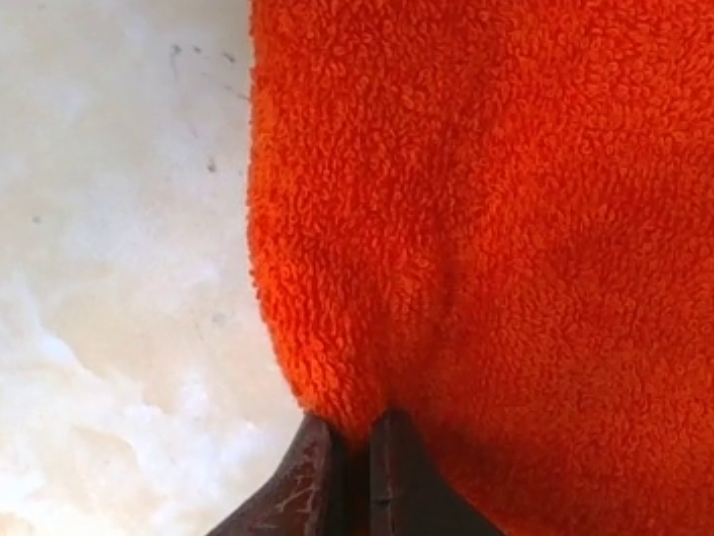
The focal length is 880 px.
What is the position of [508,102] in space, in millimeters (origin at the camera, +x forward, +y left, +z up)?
(134, -23, 25)

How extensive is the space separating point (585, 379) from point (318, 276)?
0.044m

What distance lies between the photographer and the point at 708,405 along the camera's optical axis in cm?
12.9

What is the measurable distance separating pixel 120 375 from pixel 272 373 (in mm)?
31

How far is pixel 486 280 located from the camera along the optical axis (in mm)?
136

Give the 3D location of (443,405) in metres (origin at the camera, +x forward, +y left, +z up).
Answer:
(0.138, -0.014, -0.022)

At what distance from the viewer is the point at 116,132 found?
0.539 feet

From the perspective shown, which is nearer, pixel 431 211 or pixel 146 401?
pixel 431 211

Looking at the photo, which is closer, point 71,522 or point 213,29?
point 213,29

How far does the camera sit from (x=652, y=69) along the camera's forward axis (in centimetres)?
12.8

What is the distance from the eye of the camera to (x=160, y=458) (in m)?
0.171

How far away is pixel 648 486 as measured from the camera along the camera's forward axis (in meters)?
0.132

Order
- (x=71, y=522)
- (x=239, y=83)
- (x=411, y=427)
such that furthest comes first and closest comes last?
(x=71, y=522), (x=239, y=83), (x=411, y=427)

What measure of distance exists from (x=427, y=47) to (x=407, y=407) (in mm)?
56

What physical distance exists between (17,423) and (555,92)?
12.3 cm

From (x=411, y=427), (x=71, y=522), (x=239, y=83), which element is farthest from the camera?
(x=71, y=522)

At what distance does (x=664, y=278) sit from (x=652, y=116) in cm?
2.4

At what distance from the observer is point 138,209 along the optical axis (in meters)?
0.165

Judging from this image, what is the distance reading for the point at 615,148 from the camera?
13.0cm

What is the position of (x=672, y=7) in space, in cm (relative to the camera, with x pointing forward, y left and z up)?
(12.7, -4.6, 3.8)

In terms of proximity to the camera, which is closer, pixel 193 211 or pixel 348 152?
pixel 348 152

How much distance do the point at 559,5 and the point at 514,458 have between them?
0.070 metres

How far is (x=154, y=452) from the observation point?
0.171 metres
